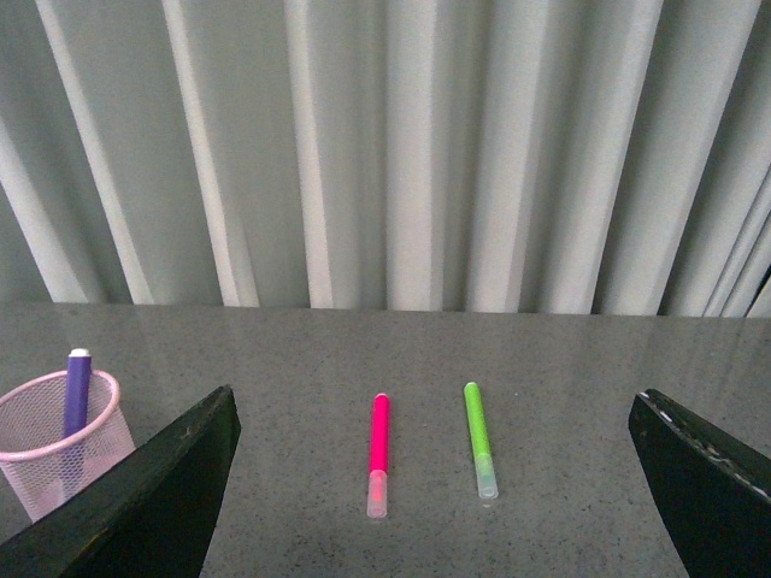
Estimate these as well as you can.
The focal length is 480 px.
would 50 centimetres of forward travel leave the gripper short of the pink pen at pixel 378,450 no
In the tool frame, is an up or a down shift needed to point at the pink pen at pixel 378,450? down
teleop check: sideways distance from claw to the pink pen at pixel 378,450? left by 15 millimetres
